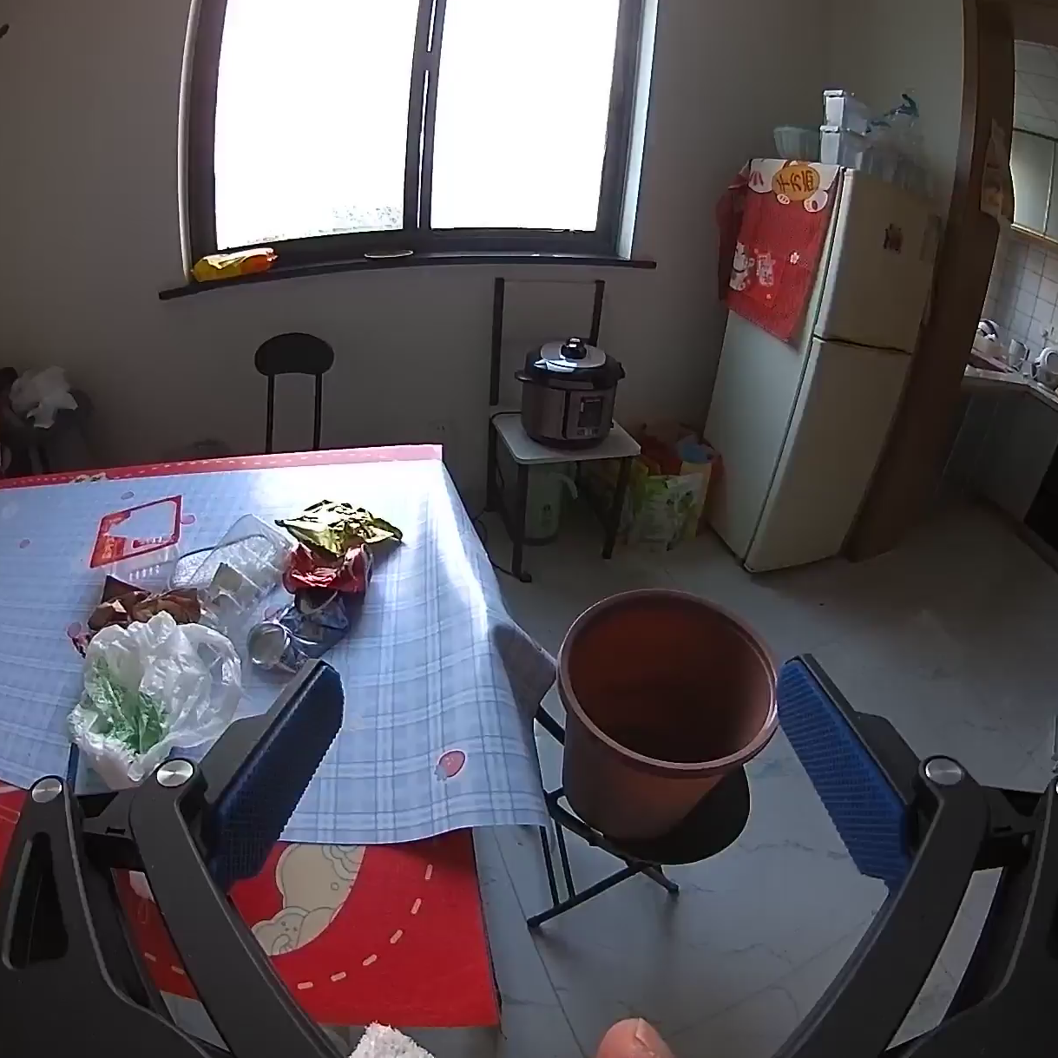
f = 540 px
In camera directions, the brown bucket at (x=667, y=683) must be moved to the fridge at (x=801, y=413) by 22.8 inches to the right, 20.6 inches up and 29.7 inches forward.
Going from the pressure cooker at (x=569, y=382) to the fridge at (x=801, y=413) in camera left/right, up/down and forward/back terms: 27.3 inches to the right, 2.3 inches down and 1.4 inches forward.
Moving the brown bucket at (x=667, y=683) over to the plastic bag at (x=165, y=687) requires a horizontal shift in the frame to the left.
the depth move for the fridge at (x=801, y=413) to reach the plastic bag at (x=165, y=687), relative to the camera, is closer
